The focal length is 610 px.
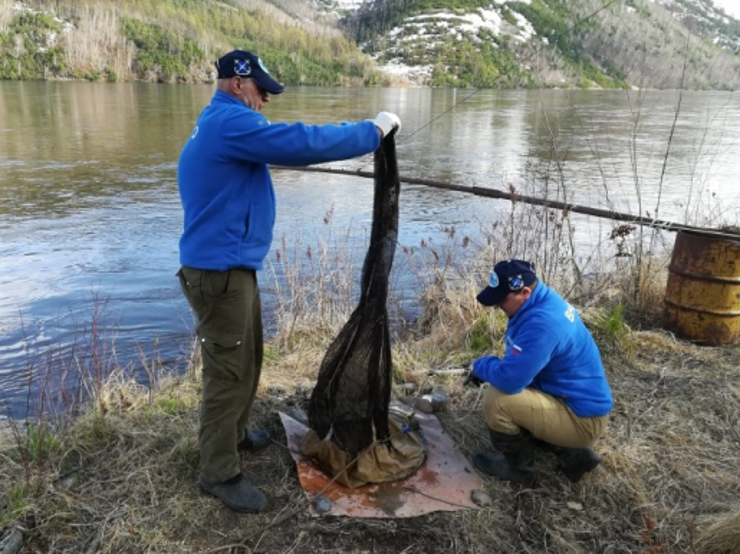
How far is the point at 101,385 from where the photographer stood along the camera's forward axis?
4.48 metres

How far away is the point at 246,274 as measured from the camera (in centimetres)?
297

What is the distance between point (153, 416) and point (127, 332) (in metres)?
3.60

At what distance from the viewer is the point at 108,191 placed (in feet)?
46.5

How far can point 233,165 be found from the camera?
2807mm

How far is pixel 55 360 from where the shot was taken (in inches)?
246

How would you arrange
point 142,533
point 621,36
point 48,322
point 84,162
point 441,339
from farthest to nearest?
1. point 621,36
2. point 84,162
3. point 48,322
4. point 441,339
5. point 142,533

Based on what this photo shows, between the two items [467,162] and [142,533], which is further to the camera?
[467,162]

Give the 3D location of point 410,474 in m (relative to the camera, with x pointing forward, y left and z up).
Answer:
(3.45, -0.23, -1.11)

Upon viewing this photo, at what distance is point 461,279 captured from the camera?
7.61 meters

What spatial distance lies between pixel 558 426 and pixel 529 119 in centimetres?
3029

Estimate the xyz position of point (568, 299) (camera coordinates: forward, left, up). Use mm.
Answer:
(6234, -1998, -224)

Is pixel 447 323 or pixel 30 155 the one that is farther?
pixel 30 155

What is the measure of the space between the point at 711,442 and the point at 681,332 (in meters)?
1.91

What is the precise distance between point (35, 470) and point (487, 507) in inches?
93.2

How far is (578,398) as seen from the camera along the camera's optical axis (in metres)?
3.31

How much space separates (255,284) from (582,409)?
1852 millimetres

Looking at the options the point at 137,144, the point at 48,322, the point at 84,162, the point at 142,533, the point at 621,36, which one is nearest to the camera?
the point at 142,533

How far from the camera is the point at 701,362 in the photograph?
5.05 meters

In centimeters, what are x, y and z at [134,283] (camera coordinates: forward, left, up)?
(874, 338, -9)

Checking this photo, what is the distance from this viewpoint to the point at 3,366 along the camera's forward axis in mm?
6106

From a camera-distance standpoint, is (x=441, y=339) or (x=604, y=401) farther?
(x=441, y=339)

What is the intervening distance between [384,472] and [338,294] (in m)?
3.88
